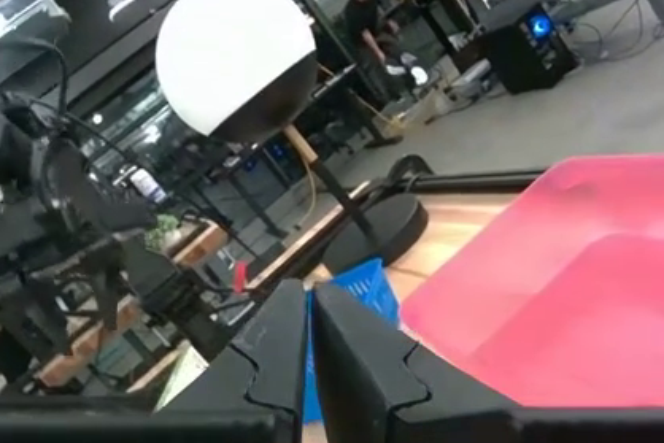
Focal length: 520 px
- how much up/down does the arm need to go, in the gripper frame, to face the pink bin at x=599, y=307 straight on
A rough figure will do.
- Down by 5 inches.
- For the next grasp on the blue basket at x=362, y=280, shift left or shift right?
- Right.
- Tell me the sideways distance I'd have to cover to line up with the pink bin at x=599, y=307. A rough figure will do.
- Right by 8 inches.
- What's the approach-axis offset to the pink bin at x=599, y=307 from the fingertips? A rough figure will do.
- 8 inches.
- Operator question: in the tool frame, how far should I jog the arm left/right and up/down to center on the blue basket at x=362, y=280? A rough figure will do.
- Right by 3 inches, then down by 7 inches.
